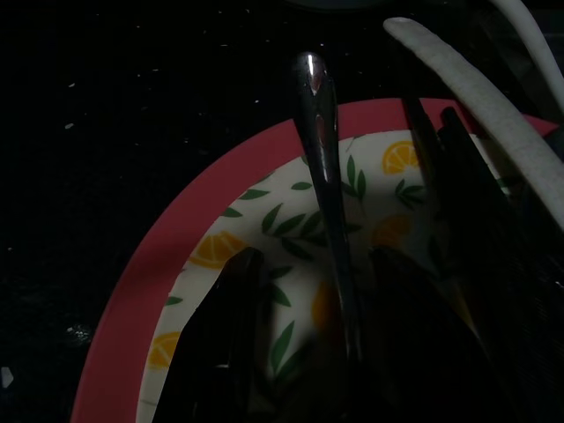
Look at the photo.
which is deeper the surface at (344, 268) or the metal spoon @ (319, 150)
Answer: The metal spoon @ (319, 150).
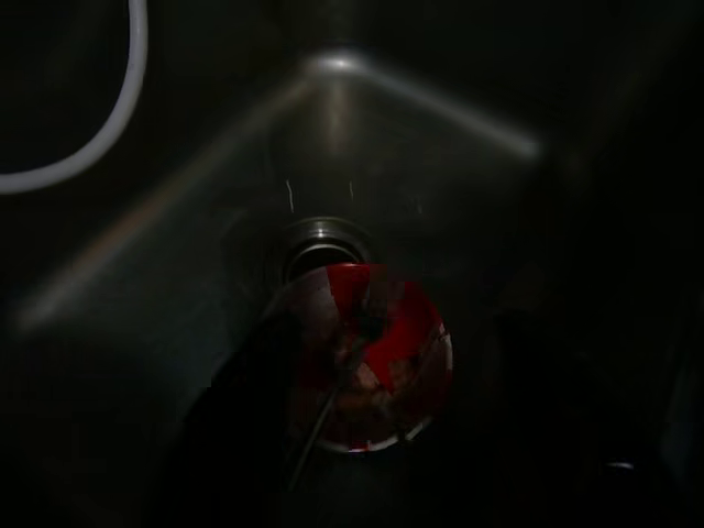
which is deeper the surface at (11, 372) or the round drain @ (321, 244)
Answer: The round drain @ (321, 244).
